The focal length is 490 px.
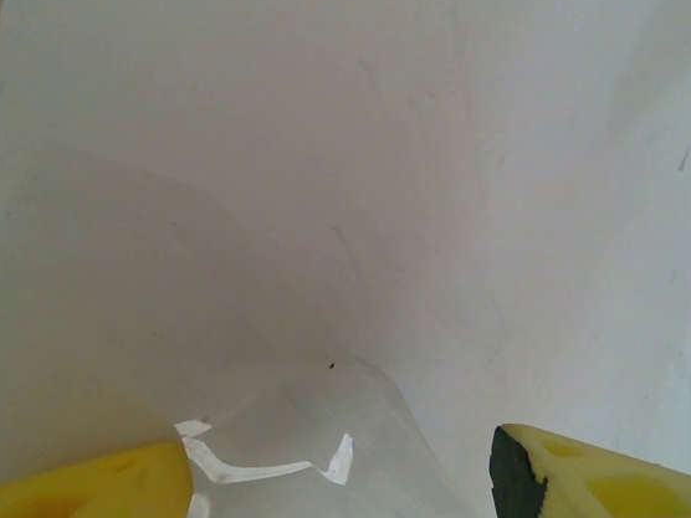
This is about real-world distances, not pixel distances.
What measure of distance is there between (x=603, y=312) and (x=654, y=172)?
0.036 m

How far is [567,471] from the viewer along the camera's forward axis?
7.1cm

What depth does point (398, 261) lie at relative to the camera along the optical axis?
0.100 meters

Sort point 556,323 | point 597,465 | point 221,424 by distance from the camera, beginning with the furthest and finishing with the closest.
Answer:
point 556,323
point 221,424
point 597,465

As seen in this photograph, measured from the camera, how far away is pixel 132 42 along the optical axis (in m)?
0.073

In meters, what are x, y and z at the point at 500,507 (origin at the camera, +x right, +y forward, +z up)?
(0.028, 0.088, -0.045)

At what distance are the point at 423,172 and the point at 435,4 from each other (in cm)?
3.0

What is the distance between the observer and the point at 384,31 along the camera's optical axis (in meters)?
0.088

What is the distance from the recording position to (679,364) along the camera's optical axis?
14.4 centimetres

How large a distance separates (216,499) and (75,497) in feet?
0.113

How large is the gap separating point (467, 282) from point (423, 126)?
0.035 m

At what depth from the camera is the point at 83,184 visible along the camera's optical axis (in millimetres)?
75

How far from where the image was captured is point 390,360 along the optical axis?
105 mm

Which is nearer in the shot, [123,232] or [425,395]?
[123,232]

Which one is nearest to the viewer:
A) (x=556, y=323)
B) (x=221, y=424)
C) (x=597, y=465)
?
(x=597, y=465)

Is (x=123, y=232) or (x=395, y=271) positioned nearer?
(x=123, y=232)

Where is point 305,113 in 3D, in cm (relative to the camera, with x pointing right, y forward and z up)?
(-0.7, 8.6, 2.5)

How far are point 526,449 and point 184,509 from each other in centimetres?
6.4

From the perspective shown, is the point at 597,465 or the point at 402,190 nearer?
the point at 597,465

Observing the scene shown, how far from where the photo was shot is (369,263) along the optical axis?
0.097 meters

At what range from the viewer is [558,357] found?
12.4 cm

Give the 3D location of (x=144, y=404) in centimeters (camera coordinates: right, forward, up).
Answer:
(-3.7, 8.7, -2.7)

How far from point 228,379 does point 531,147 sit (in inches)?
3.10
